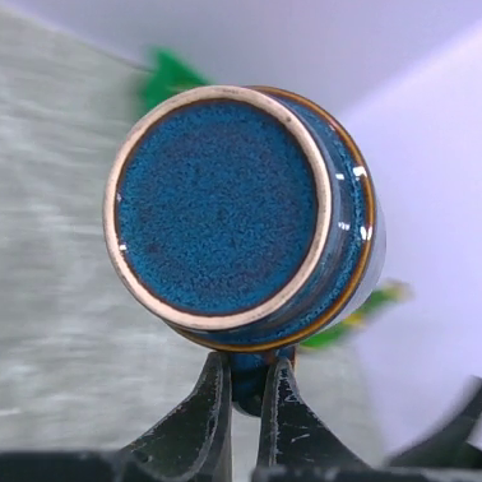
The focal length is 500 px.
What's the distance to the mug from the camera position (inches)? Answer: 4 inches
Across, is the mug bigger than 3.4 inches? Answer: no
